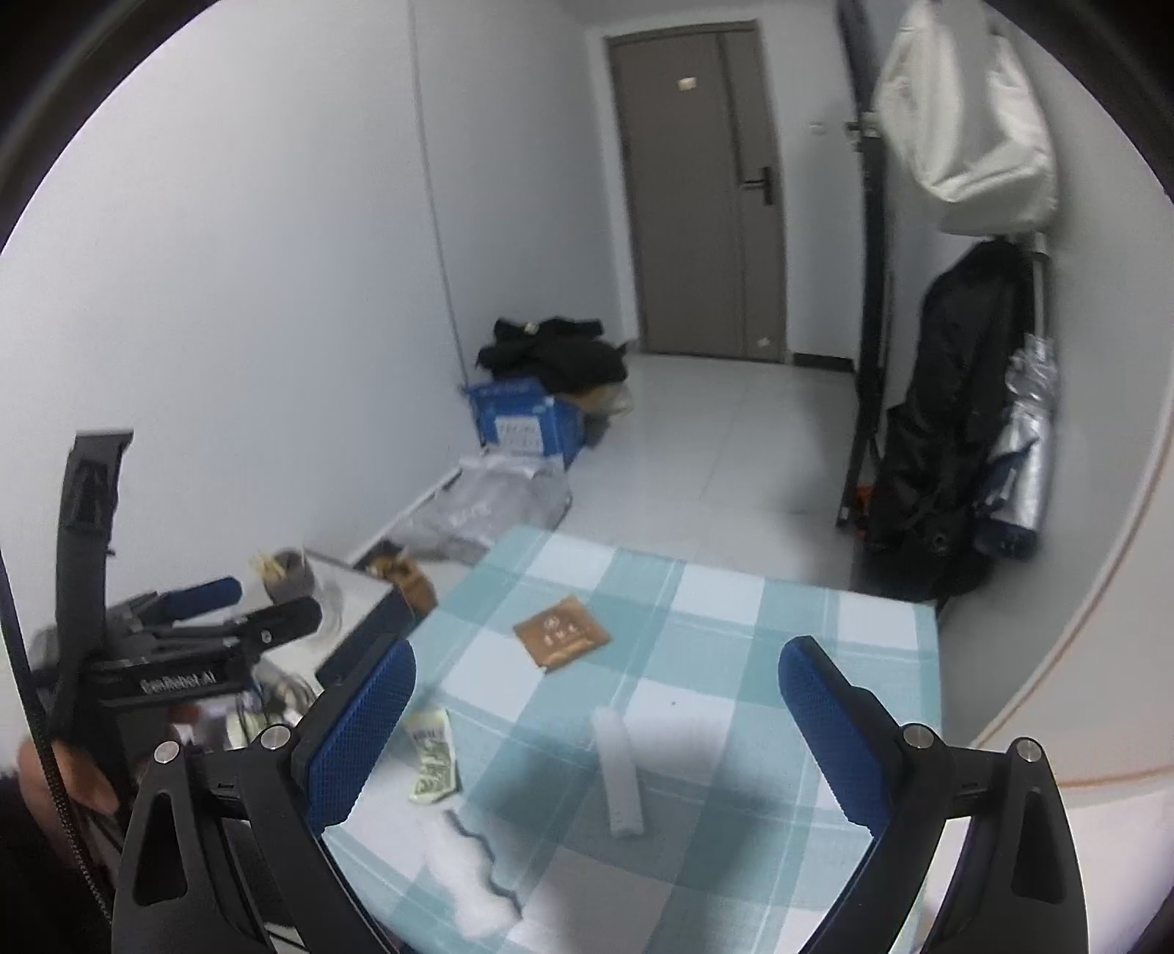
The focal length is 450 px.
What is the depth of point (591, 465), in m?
1.515
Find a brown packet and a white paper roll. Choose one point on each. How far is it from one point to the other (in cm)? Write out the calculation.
Brown packet: pixel (561, 632), depth ≈ 37.2 cm
White paper roll: pixel (619, 771), depth ≈ 26.3 cm
Gap in the image plane ≈ 8.2 cm
Depth gap = 37.2 − 26.3 = 10.9 cm
Distance = √(gap in the image plane² + depth gap²) = √(8.2² + 10.9²) = 13.6 cm
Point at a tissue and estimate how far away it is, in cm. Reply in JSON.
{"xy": [468, 875], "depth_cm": 19.2}
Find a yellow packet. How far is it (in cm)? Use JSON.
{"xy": [434, 756], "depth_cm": 27.5}
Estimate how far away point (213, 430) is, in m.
0.667
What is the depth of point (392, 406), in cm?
112.1
